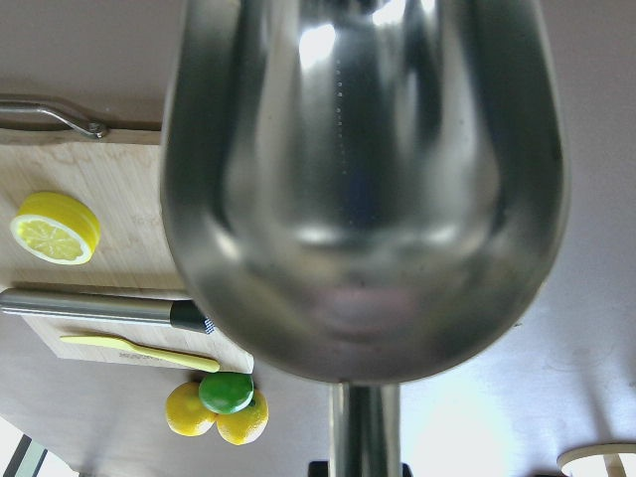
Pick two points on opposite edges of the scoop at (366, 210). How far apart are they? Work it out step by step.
Physical size: about 14.6 cm
Edges: (163, 210), (565, 210)
Size in the image = 565 - 163 = 402 px
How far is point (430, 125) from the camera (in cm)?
15.1
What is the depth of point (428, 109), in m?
0.151
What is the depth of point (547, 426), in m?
0.616
